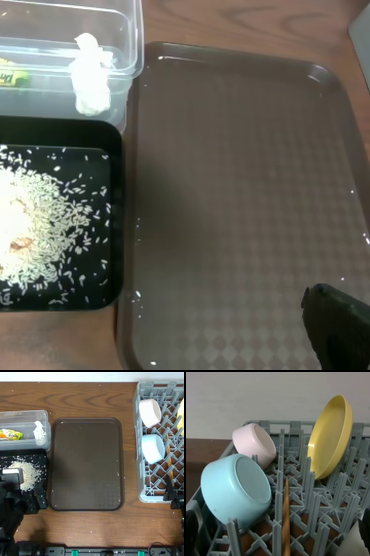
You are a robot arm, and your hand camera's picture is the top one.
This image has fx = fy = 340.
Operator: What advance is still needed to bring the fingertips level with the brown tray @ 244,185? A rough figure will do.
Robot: 0.27 metres
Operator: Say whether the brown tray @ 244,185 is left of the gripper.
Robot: Nope
